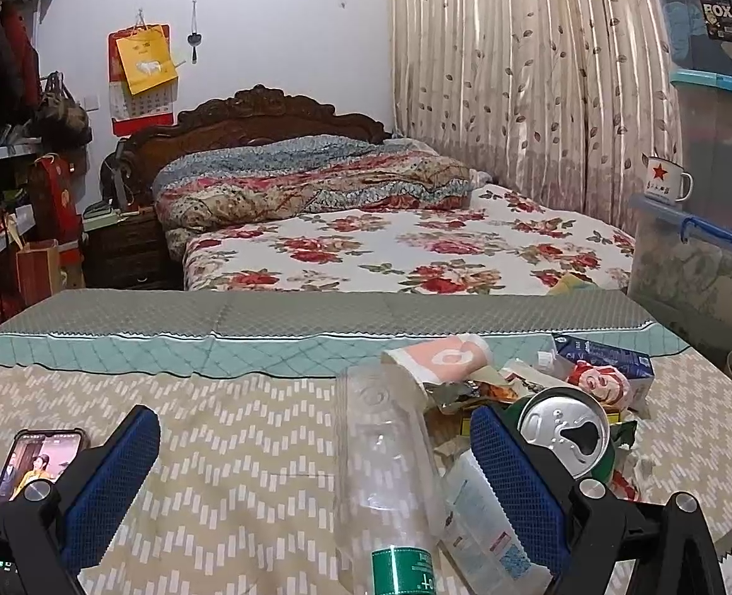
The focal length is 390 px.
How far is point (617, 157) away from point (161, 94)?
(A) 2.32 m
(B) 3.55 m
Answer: A
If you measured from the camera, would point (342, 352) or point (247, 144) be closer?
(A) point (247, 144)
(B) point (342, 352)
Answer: B
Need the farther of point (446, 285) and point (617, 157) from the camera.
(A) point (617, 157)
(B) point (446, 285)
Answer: A
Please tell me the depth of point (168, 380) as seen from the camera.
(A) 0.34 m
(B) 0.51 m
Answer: A
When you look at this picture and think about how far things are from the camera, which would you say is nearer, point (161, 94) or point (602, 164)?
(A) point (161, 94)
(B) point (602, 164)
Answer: B
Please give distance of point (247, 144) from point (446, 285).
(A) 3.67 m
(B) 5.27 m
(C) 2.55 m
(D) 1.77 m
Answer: D
